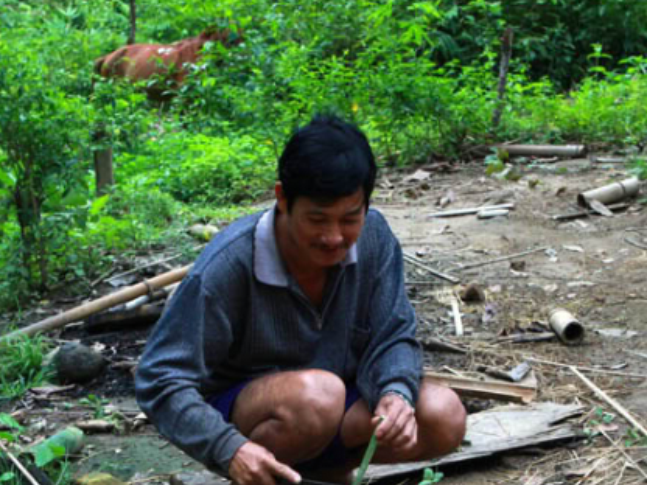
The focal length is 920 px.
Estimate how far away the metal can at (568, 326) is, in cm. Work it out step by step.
Edge pixels: (550, 310), (581, 341)
True size ≈ 22.4 cm
Apparent size = √((581 − 550)² + (341 − 310)²) = 44 px
Depth = focal length × true size ÷ apparent size = 920 × 22.4 ÷ 44 = 468.4 cm
